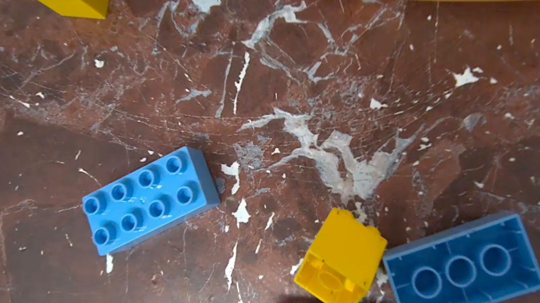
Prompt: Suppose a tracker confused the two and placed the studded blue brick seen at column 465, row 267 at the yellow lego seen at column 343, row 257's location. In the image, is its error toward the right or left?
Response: left

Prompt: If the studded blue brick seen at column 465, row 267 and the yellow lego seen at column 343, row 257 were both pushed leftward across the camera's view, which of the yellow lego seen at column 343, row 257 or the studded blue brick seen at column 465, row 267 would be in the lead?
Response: the yellow lego

